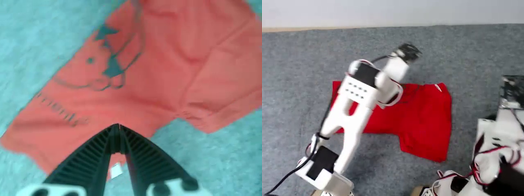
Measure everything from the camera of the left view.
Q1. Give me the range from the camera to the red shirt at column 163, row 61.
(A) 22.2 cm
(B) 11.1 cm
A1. A

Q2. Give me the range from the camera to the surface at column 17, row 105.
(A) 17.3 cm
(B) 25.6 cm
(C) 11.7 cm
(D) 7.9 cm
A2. B

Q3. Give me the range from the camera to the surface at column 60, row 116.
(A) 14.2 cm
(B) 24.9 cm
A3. B

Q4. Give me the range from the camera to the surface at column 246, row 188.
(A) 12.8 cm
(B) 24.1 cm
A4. B

